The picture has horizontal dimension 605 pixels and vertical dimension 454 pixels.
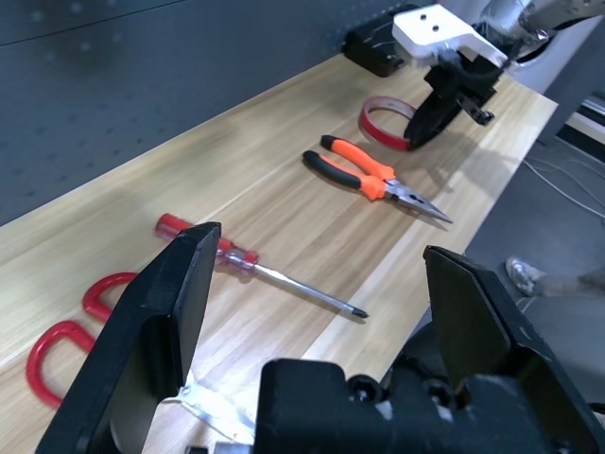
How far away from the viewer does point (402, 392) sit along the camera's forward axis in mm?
61

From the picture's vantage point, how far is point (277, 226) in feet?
1.124

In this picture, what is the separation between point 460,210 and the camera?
37.6 cm

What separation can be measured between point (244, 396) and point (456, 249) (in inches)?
9.04

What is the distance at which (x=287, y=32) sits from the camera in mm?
419

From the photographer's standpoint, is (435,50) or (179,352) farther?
(435,50)

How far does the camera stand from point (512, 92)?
0.535m

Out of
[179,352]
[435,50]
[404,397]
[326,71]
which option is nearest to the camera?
[404,397]

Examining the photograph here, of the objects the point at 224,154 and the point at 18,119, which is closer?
the point at 18,119

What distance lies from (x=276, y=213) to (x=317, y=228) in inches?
1.63

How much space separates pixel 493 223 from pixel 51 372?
1.213 metres

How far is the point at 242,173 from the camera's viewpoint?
0.378 m

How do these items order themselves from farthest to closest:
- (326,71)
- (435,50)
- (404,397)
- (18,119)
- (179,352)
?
(326,71) > (435,50) > (18,119) > (179,352) > (404,397)

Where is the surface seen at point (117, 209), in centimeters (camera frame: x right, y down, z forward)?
(-16.4, -2.0, 33.5)

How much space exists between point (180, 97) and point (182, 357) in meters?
0.314

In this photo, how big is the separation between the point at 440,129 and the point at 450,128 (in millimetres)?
87

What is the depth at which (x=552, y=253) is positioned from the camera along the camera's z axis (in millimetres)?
1131

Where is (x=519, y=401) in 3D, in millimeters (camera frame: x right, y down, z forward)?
(38, 29, 62)

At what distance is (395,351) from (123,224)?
25.4cm

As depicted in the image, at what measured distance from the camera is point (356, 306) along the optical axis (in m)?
0.301

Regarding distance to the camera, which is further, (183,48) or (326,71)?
(326,71)

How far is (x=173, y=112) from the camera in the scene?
34.9 cm

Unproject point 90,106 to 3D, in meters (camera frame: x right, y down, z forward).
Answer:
(-0.159, -0.096, 0.280)
